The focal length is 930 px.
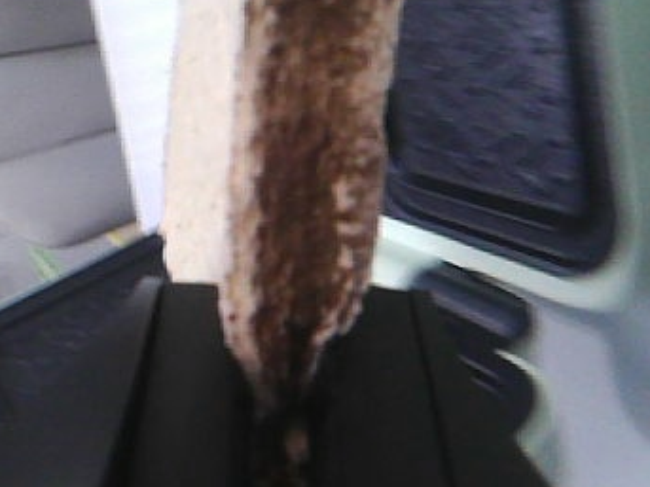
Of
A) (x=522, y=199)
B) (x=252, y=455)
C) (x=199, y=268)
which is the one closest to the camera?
(x=252, y=455)

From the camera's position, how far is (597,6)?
0.774ft

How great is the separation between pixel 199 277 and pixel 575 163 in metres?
0.131

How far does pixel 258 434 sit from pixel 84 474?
0.027m

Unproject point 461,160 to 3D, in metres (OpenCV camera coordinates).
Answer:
(0.045, -0.028, 0.309)

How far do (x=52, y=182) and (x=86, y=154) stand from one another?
60 mm

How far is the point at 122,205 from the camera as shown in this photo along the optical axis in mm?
1188

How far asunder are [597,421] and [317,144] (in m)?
0.313

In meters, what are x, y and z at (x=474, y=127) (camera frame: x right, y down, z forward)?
(0.048, -0.037, 0.299)

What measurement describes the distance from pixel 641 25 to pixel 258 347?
18.3cm

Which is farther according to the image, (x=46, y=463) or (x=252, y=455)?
(x=252, y=455)

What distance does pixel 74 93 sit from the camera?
3.986 feet

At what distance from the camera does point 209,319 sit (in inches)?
4.09

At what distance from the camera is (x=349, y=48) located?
9.0 centimetres

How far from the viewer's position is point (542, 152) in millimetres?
273

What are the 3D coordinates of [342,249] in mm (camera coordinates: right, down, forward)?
(2, 1, 96)

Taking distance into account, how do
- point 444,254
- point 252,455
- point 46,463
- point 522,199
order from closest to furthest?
point 46,463
point 252,455
point 522,199
point 444,254

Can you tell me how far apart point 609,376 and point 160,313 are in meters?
0.291

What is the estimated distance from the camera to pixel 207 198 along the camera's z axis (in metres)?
0.168

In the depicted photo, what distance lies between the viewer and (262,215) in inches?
3.65

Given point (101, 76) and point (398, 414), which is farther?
point (101, 76)

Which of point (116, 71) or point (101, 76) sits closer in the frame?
point (116, 71)

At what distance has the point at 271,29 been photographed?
0.287 ft
